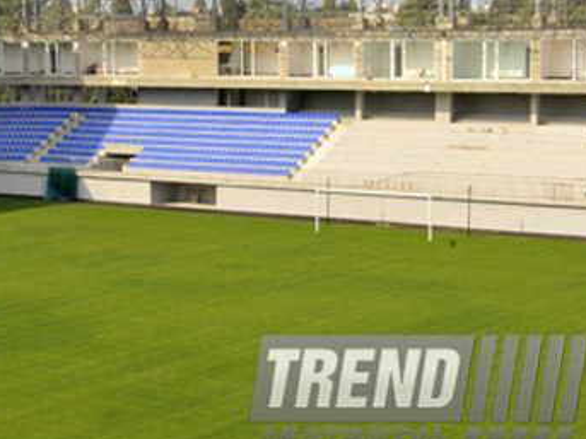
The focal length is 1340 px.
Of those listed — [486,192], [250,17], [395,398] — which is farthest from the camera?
[250,17]

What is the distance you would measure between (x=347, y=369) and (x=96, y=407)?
4603 mm

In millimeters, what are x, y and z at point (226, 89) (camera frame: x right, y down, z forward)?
(-2510, -4899, 50297)

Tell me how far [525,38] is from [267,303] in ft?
61.6

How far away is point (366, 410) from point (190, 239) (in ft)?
59.8

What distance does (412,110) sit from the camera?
46943mm

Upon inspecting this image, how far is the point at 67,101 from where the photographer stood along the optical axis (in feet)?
175

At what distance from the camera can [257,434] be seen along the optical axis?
18839mm

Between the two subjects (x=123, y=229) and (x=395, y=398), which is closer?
(x=395, y=398)

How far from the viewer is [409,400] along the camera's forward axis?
21.1 m

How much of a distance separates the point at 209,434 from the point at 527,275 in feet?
46.1

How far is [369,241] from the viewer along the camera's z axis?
36.7 m

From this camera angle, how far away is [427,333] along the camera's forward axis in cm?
2512

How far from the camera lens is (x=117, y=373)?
22.3 metres

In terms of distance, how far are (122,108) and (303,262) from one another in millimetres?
20088

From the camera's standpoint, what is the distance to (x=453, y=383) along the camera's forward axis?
2223 cm

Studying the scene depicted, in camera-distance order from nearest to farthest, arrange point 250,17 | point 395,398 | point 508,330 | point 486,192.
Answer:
1. point 395,398
2. point 508,330
3. point 486,192
4. point 250,17

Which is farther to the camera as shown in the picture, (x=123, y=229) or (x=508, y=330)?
(x=123, y=229)

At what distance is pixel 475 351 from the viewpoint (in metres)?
24.1

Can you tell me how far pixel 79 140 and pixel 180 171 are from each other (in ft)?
19.9

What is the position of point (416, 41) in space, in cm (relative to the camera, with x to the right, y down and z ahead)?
(414, -601, 4555)

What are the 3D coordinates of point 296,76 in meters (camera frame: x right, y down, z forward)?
(0.12, -5.20, 48.50)
